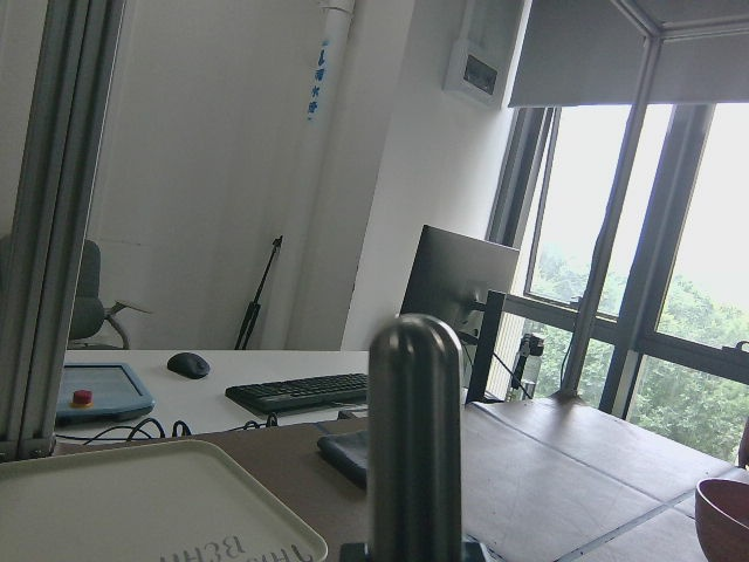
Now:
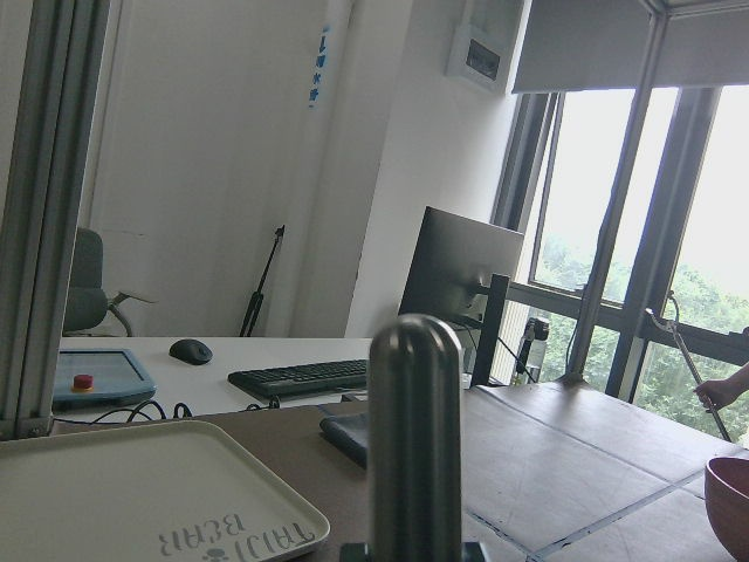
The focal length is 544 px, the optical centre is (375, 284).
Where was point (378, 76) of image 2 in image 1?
[376, 90]
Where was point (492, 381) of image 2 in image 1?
[487, 396]
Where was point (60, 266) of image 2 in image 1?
[64, 290]
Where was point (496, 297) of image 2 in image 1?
[492, 313]
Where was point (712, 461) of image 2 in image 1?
[703, 484]
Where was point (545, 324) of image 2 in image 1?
[541, 340]
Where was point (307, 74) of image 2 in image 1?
[306, 86]
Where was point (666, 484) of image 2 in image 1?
[658, 503]
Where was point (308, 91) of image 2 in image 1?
[307, 104]
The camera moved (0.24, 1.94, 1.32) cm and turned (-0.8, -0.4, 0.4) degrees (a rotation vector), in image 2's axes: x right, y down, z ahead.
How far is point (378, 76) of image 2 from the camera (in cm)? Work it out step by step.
Match in image 1: (376, 90)
Lens distortion: small
Without the rotation = (376, 90) rotated by (0.8, 0.4, -0.4) degrees = (378, 81)
Shift in y = 81 - 76 = 5 px, too small to triangulate
Depth by eye ≈ 248.6 cm
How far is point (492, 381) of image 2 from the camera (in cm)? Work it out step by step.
Match in image 1: (487, 396)
Lens distortion: small
Without the rotation = (487, 396) rotated by (0.8, 0.4, -0.4) degrees = (491, 387)
Shift in y = 387 - 381 = 6 px, too small to triangulate
Depth by eye ≈ 136.6 cm
